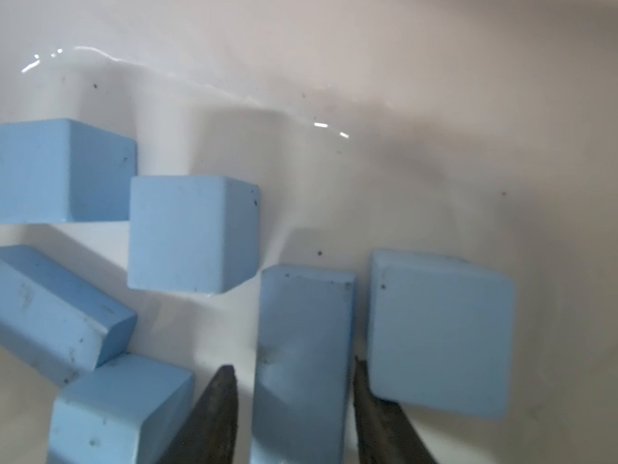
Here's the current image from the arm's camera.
How far forward is the long blue brick at column 302, row 337, measured from the fingertips along where the gripper points?
0.5 cm
Is the gripper lined up with the long blue brick at column 302, row 337 to within 2.2 cm?
yes
